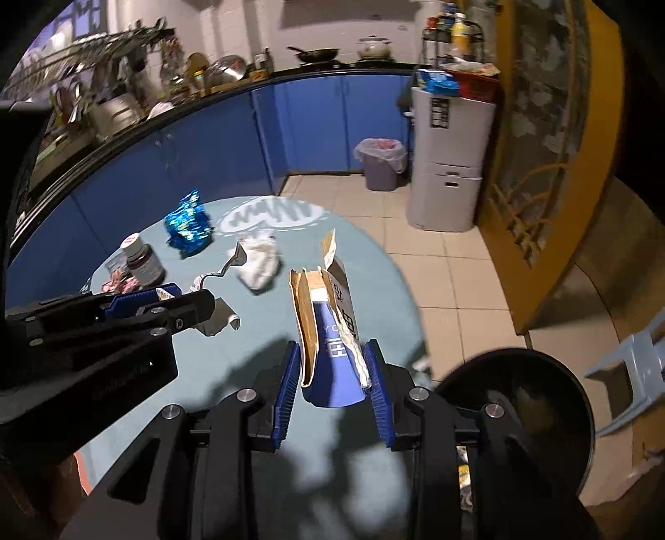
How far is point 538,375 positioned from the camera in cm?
20.0

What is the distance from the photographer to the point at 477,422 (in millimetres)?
64

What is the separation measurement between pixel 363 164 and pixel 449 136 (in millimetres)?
689

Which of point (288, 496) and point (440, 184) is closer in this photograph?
point (288, 496)

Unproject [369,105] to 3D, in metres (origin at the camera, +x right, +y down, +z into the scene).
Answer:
(0.233, -1.110, 1.313)

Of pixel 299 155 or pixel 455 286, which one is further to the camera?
pixel 299 155

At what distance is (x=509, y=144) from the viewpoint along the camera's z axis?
77.5 cm

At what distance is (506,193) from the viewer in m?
0.880

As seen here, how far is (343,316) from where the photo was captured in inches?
4.63

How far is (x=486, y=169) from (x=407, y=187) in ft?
2.017

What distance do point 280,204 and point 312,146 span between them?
1.484m

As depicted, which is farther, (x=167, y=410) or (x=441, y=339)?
(x=441, y=339)

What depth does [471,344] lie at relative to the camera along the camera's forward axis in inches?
31.55

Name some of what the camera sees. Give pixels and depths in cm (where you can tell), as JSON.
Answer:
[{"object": "grey lined bin", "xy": [380, 164], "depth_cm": 140.3}, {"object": "white cabinet", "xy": [449, 165], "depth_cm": 97.0}, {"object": "black bin", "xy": [523, 407]}, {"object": "blue counter cupboards", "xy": [207, 158], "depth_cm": 86.1}]

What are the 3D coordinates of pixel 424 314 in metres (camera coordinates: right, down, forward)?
(0.345, 0.120, 0.912)

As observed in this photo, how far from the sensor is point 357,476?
0.139 m

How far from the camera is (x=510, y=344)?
76.9 centimetres

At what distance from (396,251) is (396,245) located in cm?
4.5
